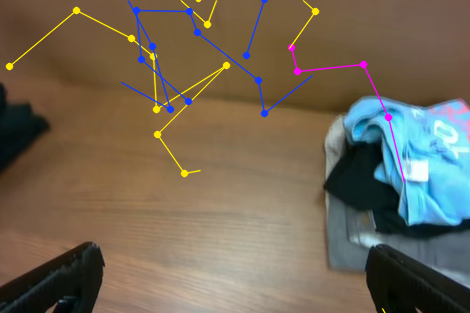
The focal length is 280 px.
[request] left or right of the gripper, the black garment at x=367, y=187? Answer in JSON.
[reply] {"answer": "right"}
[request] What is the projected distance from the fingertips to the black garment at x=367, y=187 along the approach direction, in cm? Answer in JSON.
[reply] {"answer_cm": 29.7}
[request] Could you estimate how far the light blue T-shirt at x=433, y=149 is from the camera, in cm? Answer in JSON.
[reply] {"answer_cm": 38.7}
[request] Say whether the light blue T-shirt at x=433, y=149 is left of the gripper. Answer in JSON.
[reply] {"answer": false}
